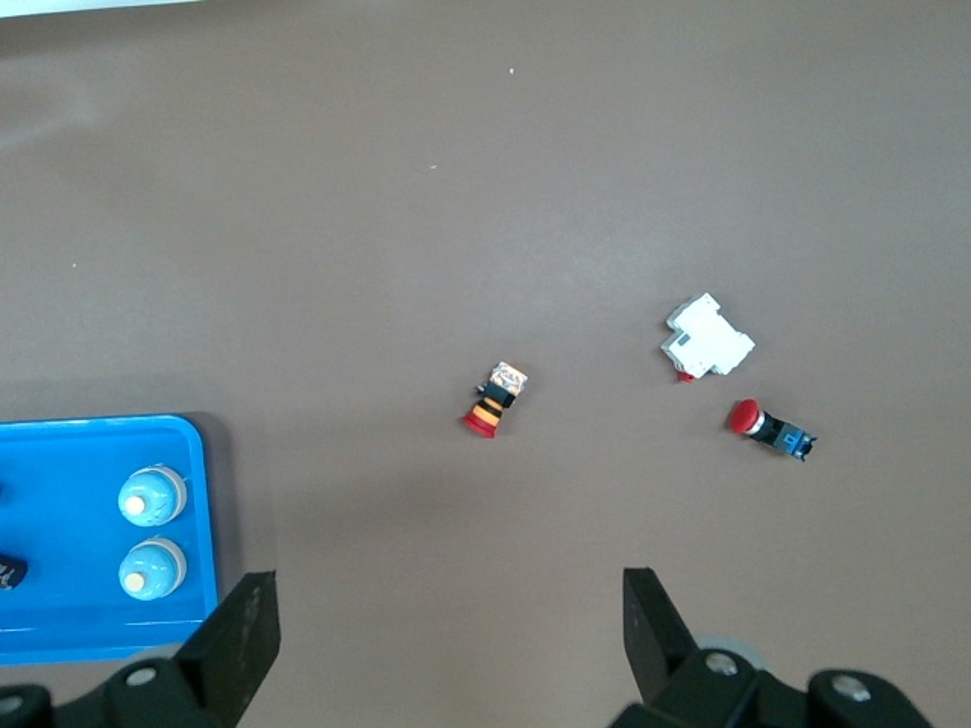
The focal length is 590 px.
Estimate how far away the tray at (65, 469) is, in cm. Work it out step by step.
Physical size ≈ 26.8 cm
Opposite edges: (97, 419), (110, 658)
Size in pixels = √((110 − 97)² + (658 − 419)²) = 239 px
Distance = focal length × physical size ÷ size in pixels = 590 × 26.8 ÷ 239 = 66.2 cm
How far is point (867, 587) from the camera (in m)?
0.63
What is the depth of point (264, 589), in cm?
14.0
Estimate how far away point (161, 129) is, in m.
0.62
